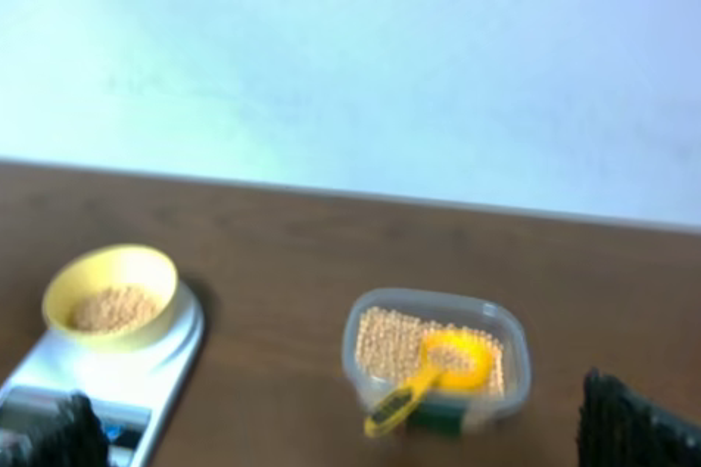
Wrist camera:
1. Tell me the sideways distance I'd have to cover to line up with the scoop at [396, 405]. Answer in centimetres. No need to be exact. Say it as you would aloud.
Right by five centimetres
2. Give the along-axis distance from the fingertip plane to the scoop at [396, 405]. Answer in centimetres. No need to be exact. Say it as you would aloud.
Twenty-one centimetres
